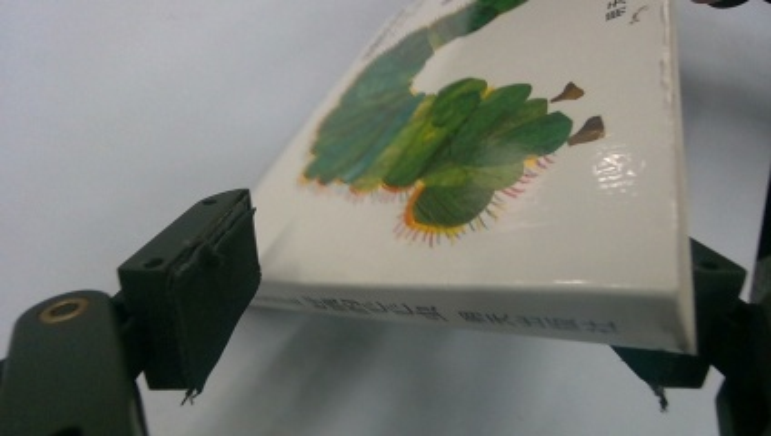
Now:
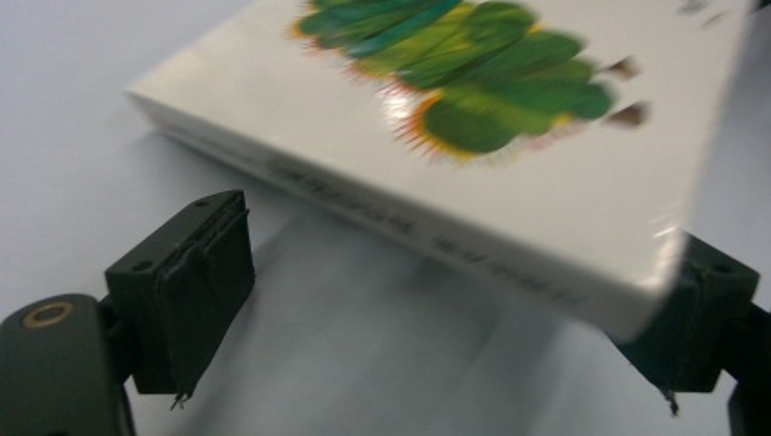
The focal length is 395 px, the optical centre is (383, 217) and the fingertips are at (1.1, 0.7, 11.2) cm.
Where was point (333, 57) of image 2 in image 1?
[335, 187]
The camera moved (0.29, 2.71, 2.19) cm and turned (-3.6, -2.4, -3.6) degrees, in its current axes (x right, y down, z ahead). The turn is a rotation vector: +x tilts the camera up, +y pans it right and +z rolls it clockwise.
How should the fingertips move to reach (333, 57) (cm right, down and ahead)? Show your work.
In image 1: (335, 187)
Lens distortion: small
With the camera's turn undone = (335, 187) rotated by (3.6, 2.4, 3.6) degrees = (354, 160)
Parallax in y = 160 - 57 = 103 px
Pixels from centre = 160 - 217 = -57 px
Depth = (focal length * move down - pixels from centre * move ahead) / parallax = (395 * 2.71 - (-57) * 2.19) / 103 = (1070.45 - (-124.83)) / 103 = 1195.28 / 103 = 11.6 cm
Right of the camera = (x - centre x) * depth / focal length = (333 - 383) * 11.6 / 395 = -1.5 cm
Down from the camera = (y - centre y) * depth / focal length = (57 - 217) * 11.6 / 395 = -4.7 cm
From the fingertips = (right, down, depth) - fingertips = (-1.5, -4.7, 11.6) - (1.1, 0.7, 11.2) = (-2.6, -5.4, 0.4) cm
Is that point where the fingertips would close? no
